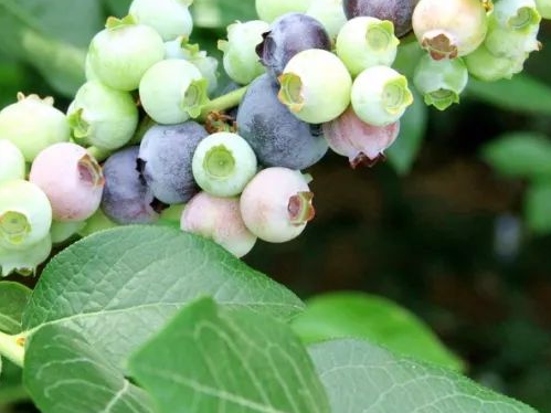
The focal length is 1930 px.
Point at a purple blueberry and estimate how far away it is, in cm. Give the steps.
Location: (277, 129)
Opposite edges: (246, 92), (309, 165)
Span in pixels = sqrt((309 - 246)**2 + (165 - 92)**2) = 96 px
True span ~ 1.4 cm
Depth = focal length * true span / span in pixels = 1930 * 1.4 / 96 = 28.1 cm
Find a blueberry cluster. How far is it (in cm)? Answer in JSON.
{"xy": [272, 96], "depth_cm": 27.1}
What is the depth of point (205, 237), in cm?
27.2
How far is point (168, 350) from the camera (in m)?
0.22
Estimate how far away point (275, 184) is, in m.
0.27
